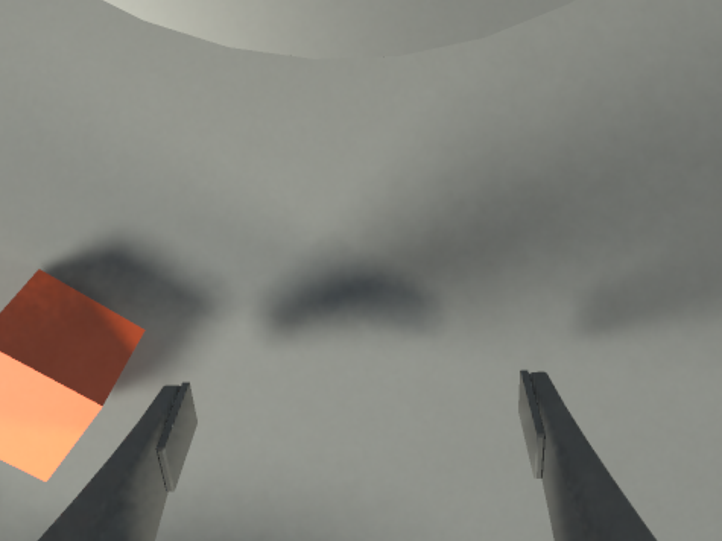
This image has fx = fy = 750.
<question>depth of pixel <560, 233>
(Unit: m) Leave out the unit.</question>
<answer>0.144</answer>
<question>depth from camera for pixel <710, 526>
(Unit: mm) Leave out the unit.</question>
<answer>182</answer>
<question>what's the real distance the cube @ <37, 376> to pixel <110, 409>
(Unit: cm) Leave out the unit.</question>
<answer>3.8</answer>
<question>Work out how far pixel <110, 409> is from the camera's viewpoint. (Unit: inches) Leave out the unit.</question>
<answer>6.9</answer>
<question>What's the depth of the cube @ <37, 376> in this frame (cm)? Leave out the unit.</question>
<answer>13.9</answer>
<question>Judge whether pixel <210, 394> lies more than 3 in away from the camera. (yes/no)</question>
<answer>Yes</answer>
